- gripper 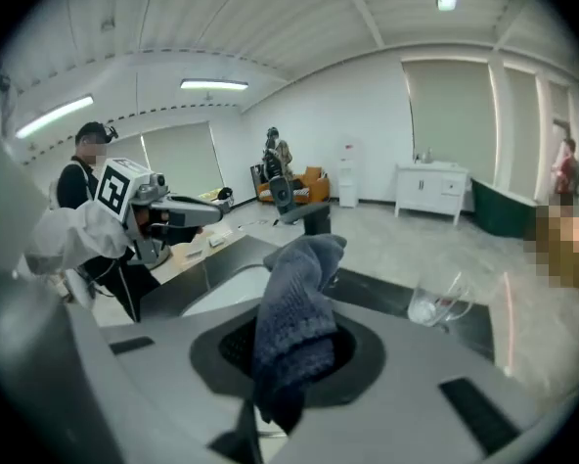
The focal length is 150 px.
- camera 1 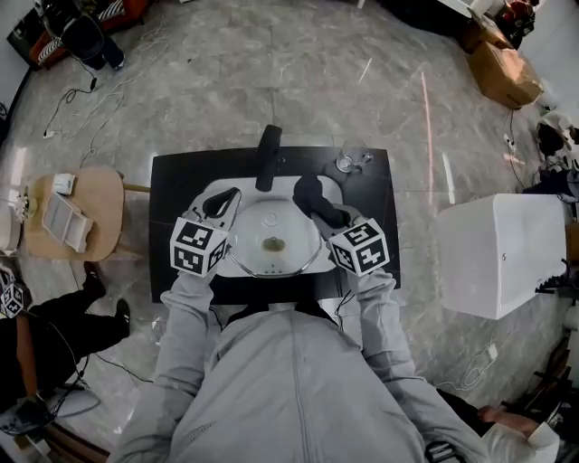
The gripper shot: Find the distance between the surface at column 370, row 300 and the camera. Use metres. Around 0.26 m.
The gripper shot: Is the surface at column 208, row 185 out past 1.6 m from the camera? Yep.
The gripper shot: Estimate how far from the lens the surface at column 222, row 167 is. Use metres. Around 3.42 m.
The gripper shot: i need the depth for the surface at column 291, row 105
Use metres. Around 2.47 m.
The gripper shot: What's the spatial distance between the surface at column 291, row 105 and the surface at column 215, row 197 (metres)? Around 2.87 m.
